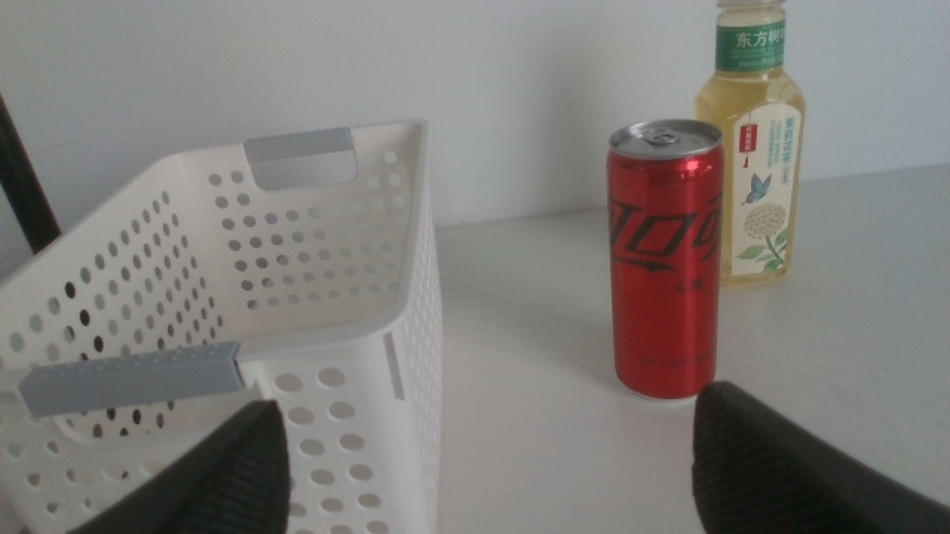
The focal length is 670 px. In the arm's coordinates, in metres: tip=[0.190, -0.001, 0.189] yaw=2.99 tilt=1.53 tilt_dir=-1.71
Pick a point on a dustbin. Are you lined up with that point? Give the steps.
Dustbin: pixel (224, 298)
Going straight down, the gripper lands: below the picture
Error right in the picture ≈ -0.201 m
Error up in the picture ≈ 0.344 m
Picture right, in the arm's axes = (cos(yaw), sin(yaw)) = (cos(2.99), sin(2.99)) = (-0.989, 0.151)
Picture up, in the arm's axes = (-sin(yaw), cos(yaw)) = (-0.151, -0.989)
Move = error right * picture right + error up * picture up = -0.201 * (-0.989, 0.151) + 0.344 * (-0.151, -0.989) = (0.147, -0.371) m
Goal = tip + move = (0.190, -0.001) + (0.147, -0.371) = (0.337, -0.372) m
Distance to move = sqrt(0.147^2 + (-0.371)^2) = 0.399 m
Lined up (within 0.02 m)? 0.399 >= 0.02, so no
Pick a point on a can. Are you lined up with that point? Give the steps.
Can: pixel (667, 258)
Going straight down, the gripper lands: below the picture
Error right in the picture ≈ 0.082 m
Error up in the picture ≈ 0.199 m
Picture right, in the arm's axes = (cos(yaw), sin(yaw)) = (cos(2.99), sin(2.99)) = (-0.989, 0.151)
Picture up, in the arm's axes = (-sin(yaw), cos(yaw)) = (-0.151, -0.989)
Move = error right * picture right + error up * picture up = 0.082 * (-0.989, 0.151) + 0.199 * (-0.151, -0.989) = (-0.111, -0.184) m
Goal = tip + move = (0.190, -0.001) + (-0.111, -0.184) = (0.079, -0.185) m
Distance to move = sqrt((-0.111)^2 + (-0.184)^2) = 0.215 m
Lined up (within 0.02 m)? 0.215 >= 0.02, so no
